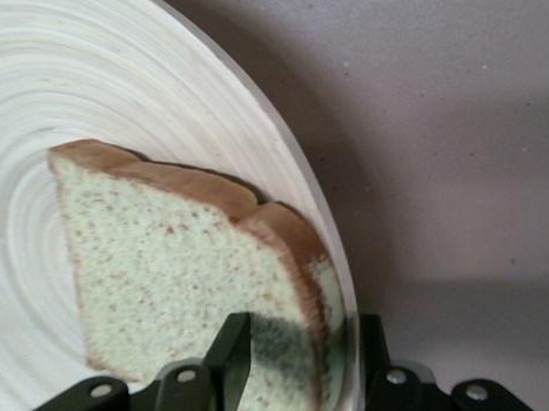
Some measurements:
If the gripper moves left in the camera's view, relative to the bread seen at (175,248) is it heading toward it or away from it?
Toward it.
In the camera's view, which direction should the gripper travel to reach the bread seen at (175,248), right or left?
Left.
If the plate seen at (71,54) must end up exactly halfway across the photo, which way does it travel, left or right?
Right.
